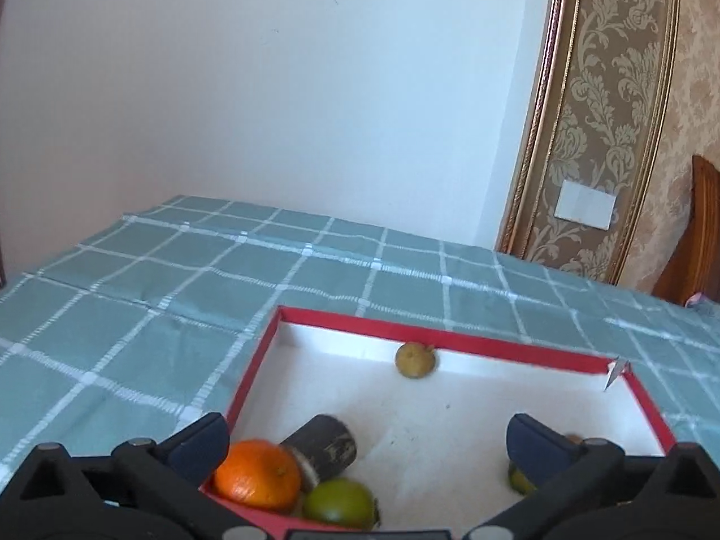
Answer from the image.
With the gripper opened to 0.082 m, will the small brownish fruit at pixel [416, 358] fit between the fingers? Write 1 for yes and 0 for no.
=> 1
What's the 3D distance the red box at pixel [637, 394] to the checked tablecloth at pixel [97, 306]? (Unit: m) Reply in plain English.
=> The distance of the red box at pixel [637, 394] from the checked tablecloth at pixel [97, 306] is about 0.494 m.
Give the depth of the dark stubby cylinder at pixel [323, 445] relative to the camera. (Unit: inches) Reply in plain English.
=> In camera coordinates, the dark stubby cylinder at pixel [323, 445] has a depth of 8.3 in.
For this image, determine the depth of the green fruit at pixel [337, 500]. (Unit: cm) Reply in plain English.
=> Looking through the camera, the green fruit at pixel [337, 500] is about 18.3 cm away.
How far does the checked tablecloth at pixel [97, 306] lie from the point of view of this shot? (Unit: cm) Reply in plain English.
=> Along the camera's viewing axis, the checked tablecloth at pixel [97, 306] is 33.3 cm out.
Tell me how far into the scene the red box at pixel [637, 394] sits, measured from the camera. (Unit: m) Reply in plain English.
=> The red box at pixel [637, 394] is at a depth of 0.313 m.
